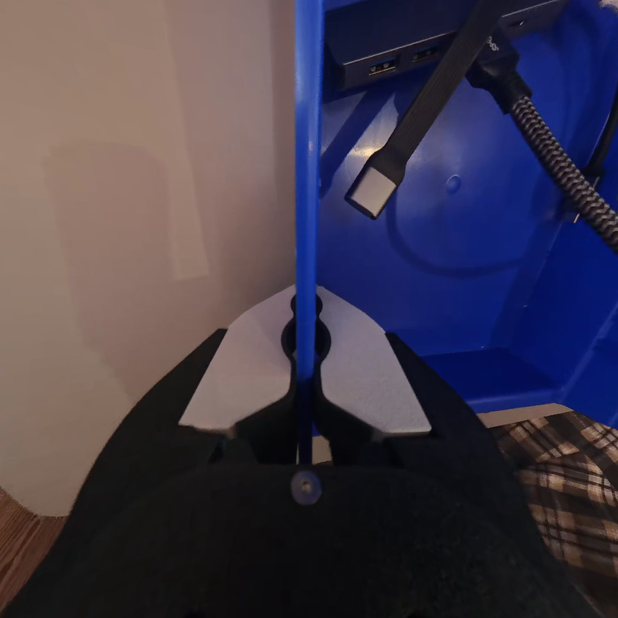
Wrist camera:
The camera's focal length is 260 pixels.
In this photo, of the glossy blue plastic bin @ <468, 267> and the spot at pixel <146, 54>, the one closer to the camera is the spot at pixel <146, 54>.
Looking through the camera, the spot at pixel <209, 123> is about 125 mm away.
The scene depth at the spot at pixel <110, 256> is 143 mm.
